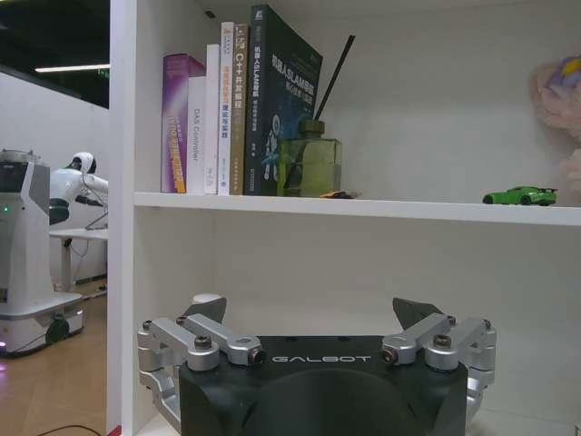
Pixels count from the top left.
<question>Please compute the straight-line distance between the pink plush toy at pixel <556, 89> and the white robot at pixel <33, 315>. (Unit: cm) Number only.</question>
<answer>287.6</answer>
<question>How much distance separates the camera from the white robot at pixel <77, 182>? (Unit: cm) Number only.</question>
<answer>273.6</answer>
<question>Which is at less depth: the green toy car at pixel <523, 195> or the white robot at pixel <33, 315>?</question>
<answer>green toy car</answer>
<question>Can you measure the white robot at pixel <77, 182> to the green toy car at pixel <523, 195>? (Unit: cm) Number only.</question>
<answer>301.2</answer>
